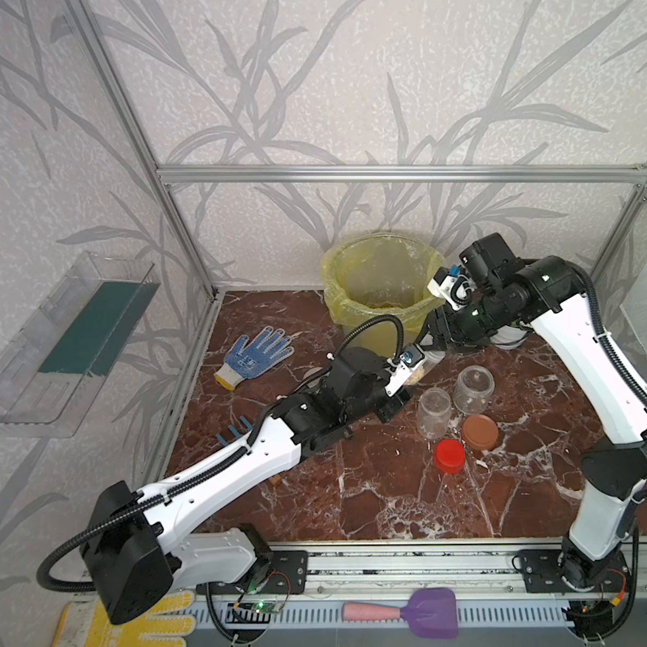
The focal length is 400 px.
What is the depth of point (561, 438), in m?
0.932
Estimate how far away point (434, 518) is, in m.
0.819
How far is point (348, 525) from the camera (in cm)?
81.2
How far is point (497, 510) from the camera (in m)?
0.824
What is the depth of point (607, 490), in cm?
50.4
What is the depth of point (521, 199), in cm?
104.2
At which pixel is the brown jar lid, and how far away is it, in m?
(479, 433), 0.921 m
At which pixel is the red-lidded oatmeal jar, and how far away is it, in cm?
(433, 412), 84.2 cm
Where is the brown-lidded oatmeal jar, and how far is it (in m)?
(472, 392), 0.891 m
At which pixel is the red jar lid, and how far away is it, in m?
(449, 455), 0.886 m
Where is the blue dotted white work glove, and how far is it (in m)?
(245, 362), 1.059 m
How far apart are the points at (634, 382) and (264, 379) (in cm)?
83.8
